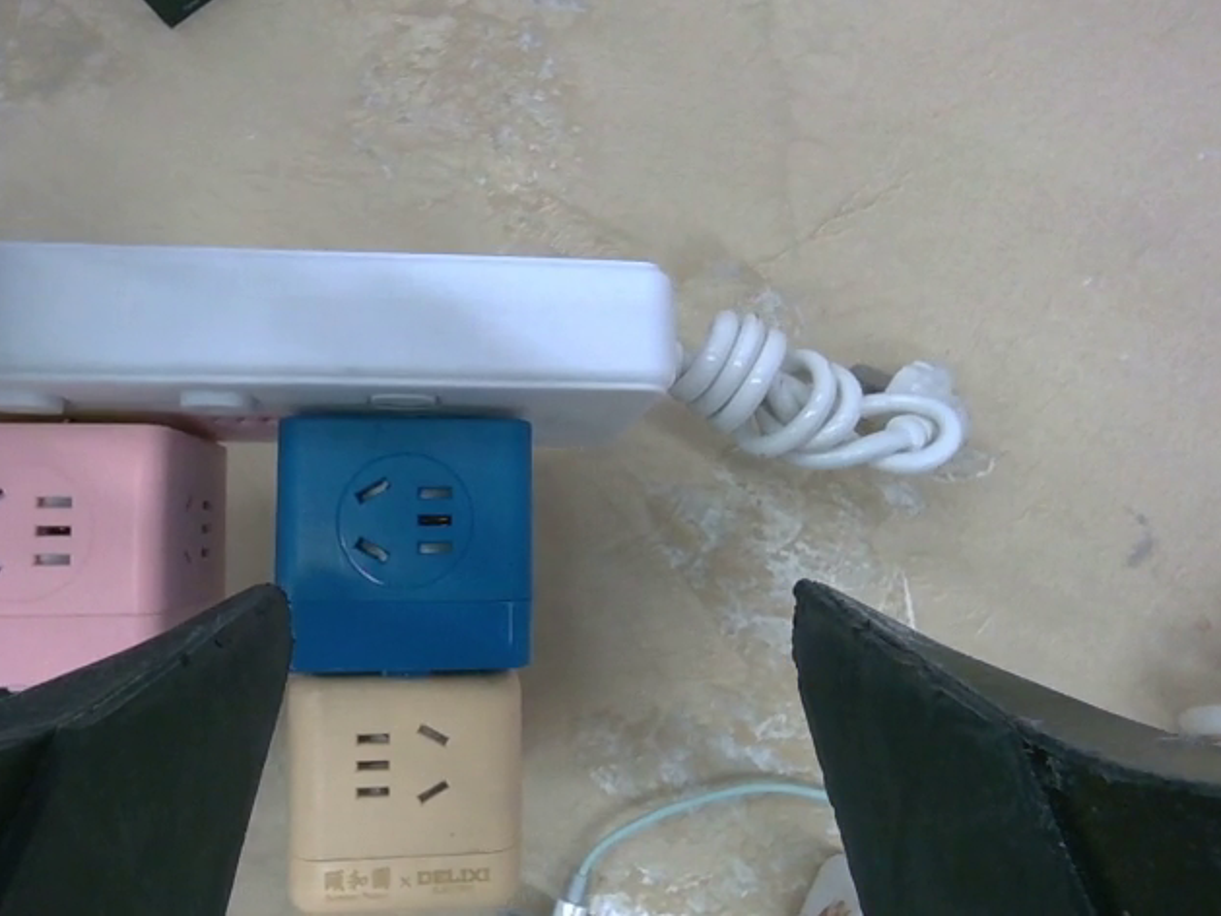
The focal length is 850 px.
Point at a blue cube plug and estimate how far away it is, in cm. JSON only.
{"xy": [400, 536], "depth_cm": 19.1}
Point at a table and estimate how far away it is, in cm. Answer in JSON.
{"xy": [971, 181], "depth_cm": 29.2}
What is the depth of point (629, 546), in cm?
29.4
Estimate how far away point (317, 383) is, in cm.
17.3
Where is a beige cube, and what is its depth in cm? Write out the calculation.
Position in the image: (400, 790)
Edge pixels: (290, 792), (519, 789)
Size in the image = sqrt((519 - 290)^2 + (792 - 789)^2) = 229 px
True size ≈ 5.4 cm
Depth = focal length * true size / size in the image = 850 * 5.4 / 229 = 20.0 cm
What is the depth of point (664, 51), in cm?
31.7
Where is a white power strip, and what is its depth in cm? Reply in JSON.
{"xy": [274, 325], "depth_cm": 17.1}
